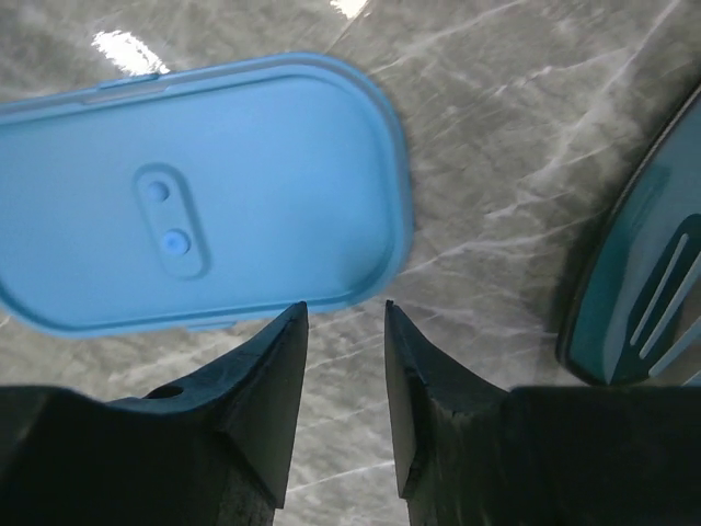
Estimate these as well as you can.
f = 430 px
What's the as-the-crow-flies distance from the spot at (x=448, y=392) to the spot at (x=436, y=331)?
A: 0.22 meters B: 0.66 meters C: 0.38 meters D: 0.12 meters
D
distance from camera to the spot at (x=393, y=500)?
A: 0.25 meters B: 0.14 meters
A
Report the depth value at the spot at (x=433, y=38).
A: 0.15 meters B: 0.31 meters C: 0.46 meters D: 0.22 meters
A
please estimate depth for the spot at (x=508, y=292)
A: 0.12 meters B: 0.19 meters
B
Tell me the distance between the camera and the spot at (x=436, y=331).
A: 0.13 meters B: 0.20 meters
B
